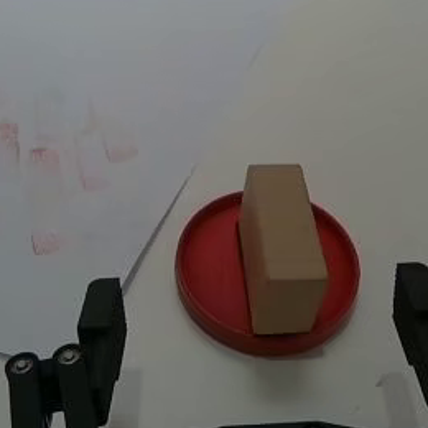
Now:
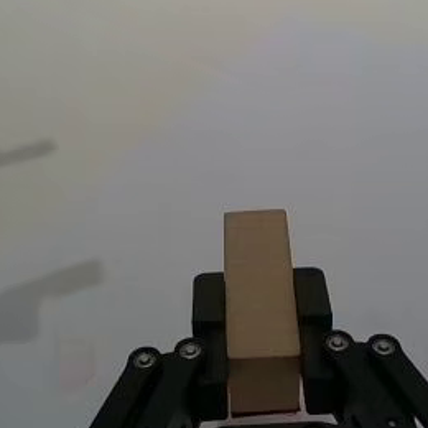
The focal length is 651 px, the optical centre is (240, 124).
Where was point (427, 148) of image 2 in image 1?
out of view
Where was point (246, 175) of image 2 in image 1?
out of view
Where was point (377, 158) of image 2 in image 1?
out of view
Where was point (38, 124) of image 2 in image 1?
out of view
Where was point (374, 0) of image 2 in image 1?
out of view
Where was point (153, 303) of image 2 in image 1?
out of view
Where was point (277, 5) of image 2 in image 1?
out of view
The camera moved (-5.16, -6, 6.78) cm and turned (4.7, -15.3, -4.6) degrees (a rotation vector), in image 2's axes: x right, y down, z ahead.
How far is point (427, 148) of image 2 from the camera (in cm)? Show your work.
Same point in image 1: out of view, so can't triangulate
Estimated depth ≈ 30.8 cm
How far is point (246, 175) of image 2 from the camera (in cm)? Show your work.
Same point in image 1: out of view, so can't triangulate
Estimated depth ≈ 29.2 cm
